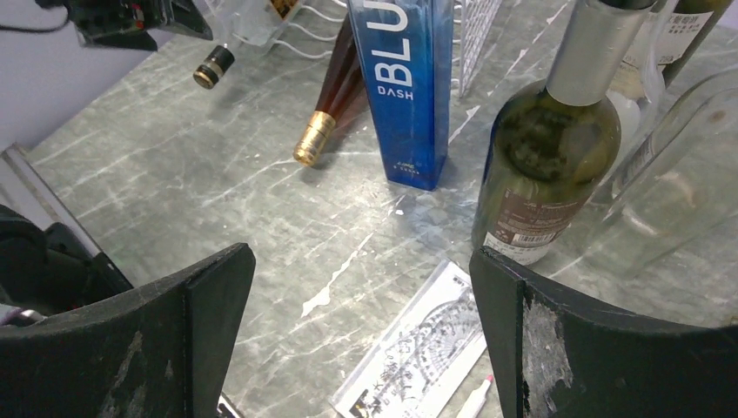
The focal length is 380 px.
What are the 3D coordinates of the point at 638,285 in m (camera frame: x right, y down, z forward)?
(0.248, 0.074, 0.354)

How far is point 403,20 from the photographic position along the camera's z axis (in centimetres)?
23.9

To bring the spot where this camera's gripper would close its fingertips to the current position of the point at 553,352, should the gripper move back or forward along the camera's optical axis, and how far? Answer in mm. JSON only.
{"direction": "back", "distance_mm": 68}

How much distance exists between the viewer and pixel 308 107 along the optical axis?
1.688 ft

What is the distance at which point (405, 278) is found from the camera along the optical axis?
0.389m

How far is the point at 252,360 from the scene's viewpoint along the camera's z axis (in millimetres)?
375

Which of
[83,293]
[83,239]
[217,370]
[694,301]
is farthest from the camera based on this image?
[83,239]

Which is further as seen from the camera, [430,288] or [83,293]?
[83,293]

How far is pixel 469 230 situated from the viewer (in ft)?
1.322

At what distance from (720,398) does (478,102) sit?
468mm

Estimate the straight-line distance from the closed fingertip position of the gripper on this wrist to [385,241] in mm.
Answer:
263

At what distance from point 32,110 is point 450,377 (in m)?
0.689

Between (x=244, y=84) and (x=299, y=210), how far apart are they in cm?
24.0

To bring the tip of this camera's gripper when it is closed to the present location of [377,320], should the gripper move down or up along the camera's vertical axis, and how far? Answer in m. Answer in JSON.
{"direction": "down", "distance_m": 0.093}

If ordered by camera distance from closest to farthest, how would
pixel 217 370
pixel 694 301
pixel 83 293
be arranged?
1. pixel 217 370
2. pixel 694 301
3. pixel 83 293

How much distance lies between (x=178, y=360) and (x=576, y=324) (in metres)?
0.094

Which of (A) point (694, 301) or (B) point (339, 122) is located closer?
(A) point (694, 301)

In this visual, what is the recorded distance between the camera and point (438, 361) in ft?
1.139

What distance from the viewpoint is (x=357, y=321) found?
37.7 centimetres

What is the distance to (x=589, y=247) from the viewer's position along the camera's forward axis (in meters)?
0.376

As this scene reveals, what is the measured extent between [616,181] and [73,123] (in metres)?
0.742

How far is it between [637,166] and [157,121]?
0.597 m

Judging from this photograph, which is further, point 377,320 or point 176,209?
point 176,209

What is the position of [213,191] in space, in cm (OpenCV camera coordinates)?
(-20.5, -2.0, 47.5)

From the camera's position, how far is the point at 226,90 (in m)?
0.554

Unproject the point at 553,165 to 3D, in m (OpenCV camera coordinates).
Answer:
(0.102, -0.024, 0.216)

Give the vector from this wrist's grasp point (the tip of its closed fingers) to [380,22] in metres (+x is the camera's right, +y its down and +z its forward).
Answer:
(0.009, -0.140, 0.098)
